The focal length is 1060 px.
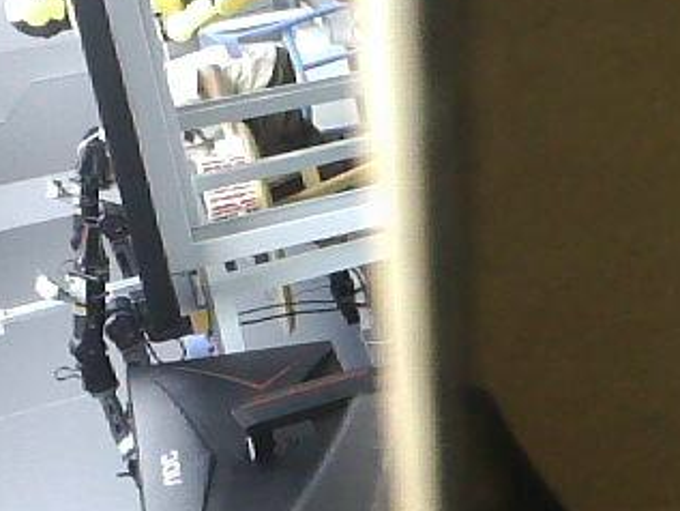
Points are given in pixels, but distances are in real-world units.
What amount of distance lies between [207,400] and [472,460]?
6.480 ft

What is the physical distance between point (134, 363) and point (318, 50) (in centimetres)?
169.7

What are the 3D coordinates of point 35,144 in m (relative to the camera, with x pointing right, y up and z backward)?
(-1.450, 0.535, -5.196)

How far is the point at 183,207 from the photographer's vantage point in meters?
2.112

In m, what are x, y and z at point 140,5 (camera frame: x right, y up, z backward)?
(-0.360, 0.454, -1.934)

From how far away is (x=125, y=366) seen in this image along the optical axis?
2.311 m

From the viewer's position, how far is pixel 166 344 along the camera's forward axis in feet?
7.722

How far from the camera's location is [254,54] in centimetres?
365.6

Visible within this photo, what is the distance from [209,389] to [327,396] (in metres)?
0.306

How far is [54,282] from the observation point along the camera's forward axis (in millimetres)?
2371

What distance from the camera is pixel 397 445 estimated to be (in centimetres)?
10.2

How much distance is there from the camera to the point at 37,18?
11.803 feet

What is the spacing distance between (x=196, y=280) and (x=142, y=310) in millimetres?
126

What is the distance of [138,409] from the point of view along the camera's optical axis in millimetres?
2053

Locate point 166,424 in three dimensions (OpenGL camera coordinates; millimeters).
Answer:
(-313, -305, -1987)

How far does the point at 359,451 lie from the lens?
102mm
